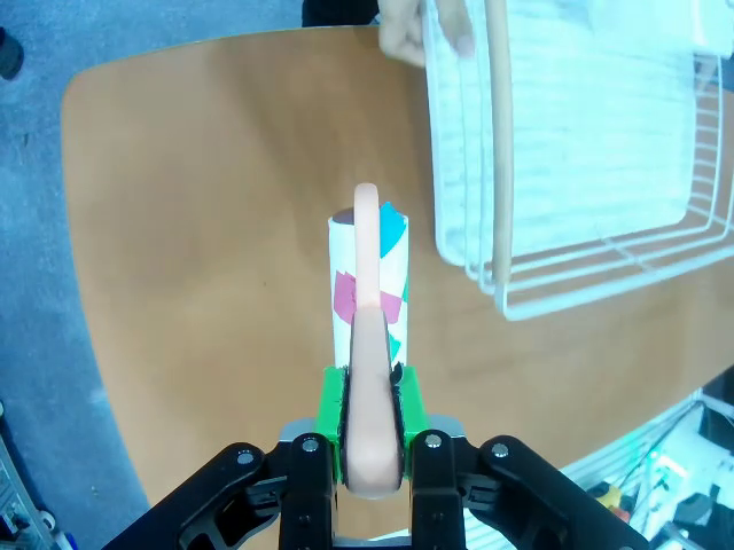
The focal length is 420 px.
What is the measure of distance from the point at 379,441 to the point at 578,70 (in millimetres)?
483

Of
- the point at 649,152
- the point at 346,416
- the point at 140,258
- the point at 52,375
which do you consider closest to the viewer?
the point at 346,416

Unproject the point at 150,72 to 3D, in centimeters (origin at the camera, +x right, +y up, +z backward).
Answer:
(-21.2, 20.7, -33.6)

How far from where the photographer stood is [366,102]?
0.39 meters

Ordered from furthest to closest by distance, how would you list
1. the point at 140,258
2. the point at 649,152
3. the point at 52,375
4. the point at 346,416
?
the point at 52,375, the point at 649,152, the point at 140,258, the point at 346,416

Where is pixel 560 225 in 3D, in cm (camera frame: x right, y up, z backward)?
(23.4, 6.8, -46.0)

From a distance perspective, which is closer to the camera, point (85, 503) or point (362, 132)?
point (362, 132)

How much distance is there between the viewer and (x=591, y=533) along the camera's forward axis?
0.07 meters

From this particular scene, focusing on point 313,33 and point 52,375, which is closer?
point 313,33

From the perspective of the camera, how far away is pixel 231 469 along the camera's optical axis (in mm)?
98

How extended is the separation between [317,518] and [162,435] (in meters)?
0.38

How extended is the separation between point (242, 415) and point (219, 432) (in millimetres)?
33

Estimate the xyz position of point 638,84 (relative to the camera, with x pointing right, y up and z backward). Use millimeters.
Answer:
(368, 267, -431)

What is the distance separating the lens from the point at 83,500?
110.2 centimetres

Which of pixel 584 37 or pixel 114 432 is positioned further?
pixel 114 432

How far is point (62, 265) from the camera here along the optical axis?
3.340 ft

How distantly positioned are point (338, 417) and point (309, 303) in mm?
284

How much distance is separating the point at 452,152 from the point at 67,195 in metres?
0.39

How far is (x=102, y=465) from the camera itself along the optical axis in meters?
1.12

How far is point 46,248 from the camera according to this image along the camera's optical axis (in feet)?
3.26

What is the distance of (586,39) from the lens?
39.3 centimetres

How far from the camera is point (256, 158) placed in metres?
0.38

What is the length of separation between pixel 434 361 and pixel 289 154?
26.4 cm
